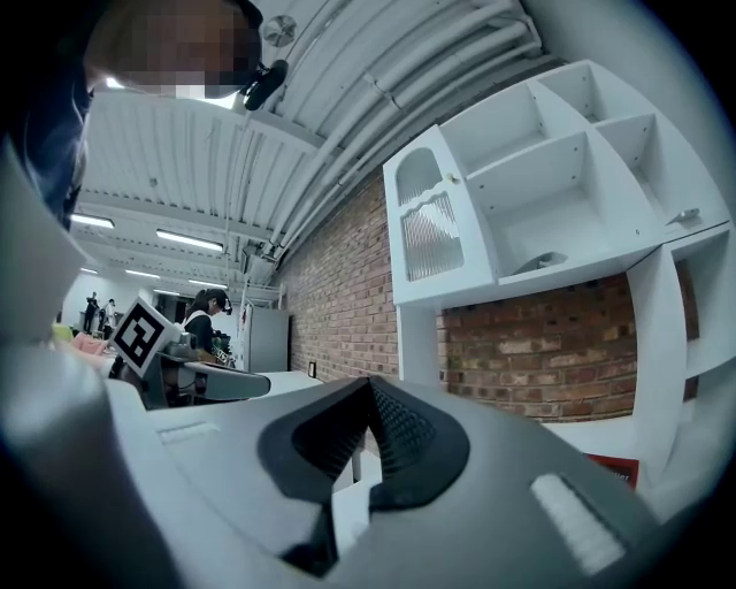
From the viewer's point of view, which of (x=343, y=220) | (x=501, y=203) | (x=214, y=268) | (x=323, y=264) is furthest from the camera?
(x=214, y=268)

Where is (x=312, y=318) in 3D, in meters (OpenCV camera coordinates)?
(-0.613, 0.268, 1.736)

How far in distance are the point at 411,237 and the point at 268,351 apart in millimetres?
2134

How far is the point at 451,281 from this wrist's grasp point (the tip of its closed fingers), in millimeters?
373

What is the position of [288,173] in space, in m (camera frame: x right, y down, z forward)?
(-0.932, -1.339, 1.608)

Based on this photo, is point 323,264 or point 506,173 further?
point 323,264

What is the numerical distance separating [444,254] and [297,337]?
202.8 cm

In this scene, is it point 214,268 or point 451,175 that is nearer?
point 451,175

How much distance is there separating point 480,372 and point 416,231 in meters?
0.573

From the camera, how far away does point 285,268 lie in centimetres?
290.2

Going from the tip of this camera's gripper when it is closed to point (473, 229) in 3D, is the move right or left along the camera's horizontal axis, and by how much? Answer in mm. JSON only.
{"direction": "right", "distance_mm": 256}

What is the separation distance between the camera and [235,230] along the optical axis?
219.6 centimetres

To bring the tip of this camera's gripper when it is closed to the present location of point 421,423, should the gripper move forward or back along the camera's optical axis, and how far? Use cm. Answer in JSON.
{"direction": "back", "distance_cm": 4.9}

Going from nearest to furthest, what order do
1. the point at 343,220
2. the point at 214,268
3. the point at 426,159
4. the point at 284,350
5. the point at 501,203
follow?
the point at 501,203, the point at 426,159, the point at 343,220, the point at 284,350, the point at 214,268

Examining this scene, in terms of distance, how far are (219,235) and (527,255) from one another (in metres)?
3.854

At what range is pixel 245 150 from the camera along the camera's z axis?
121.3cm

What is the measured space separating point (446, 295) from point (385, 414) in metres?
0.397

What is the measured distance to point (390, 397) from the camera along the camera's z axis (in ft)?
0.254

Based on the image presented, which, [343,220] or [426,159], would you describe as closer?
[426,159]

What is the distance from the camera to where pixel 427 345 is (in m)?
0.605

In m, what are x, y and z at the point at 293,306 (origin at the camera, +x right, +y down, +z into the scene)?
(-1.061, 0.196, 2.252)

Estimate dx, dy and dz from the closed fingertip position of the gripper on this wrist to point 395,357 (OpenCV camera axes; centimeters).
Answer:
(13.6, 29.8, 79.0)

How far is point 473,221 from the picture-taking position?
375 millimetres

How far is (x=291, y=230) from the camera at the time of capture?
6.781 ft

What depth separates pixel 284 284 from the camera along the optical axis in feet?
9.215

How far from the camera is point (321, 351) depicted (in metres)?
1.507

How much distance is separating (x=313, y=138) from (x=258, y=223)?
1.802m
